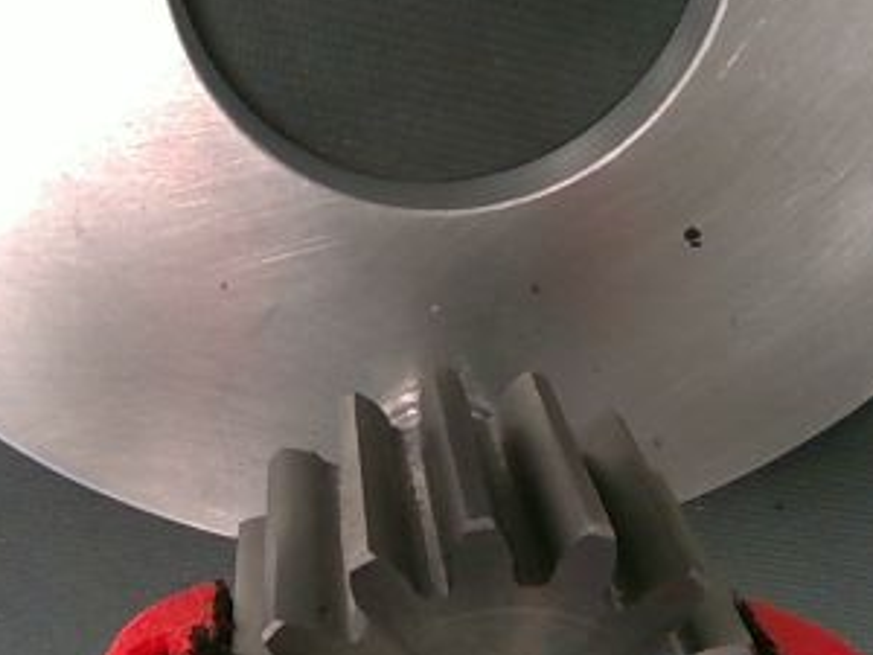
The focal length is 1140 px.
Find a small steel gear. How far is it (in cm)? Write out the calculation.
Location: (493, 653)
Endpoints: (240, 637), (752, 654)
Apparent size = sqrt((752 - 240)^2 + (654 - 637)^2) = 512 px
True size: about 3.8 cm
Depth = focal length * true size / apparent size = 1140 * 3.8 / 512 = 8.5 cm
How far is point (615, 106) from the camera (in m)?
0.113
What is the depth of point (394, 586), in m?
0.079
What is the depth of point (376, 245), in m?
0.113
